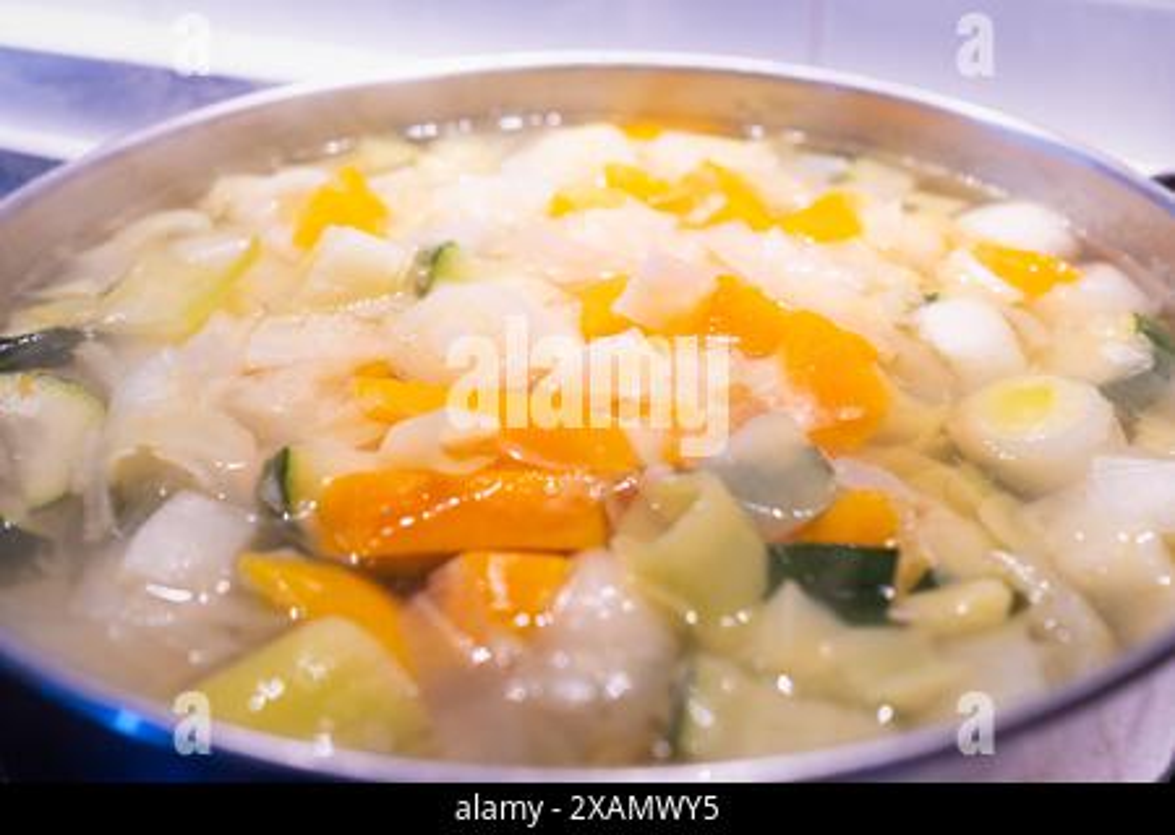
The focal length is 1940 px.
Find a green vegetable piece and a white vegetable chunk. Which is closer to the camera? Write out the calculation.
Green vegetable piece: pixel (839, 577), depth ≈ 28.6 cm
White vegetable chunk: pixel (1035, 431), depth ≈ 32.3 cm
Depths: 28.6 < 32.3
Answer: green vegetable piece
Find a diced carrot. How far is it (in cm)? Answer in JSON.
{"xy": [458, 512], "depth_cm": 29.6}
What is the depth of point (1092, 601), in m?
0.296
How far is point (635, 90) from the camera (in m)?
0.430
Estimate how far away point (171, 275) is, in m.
0.364
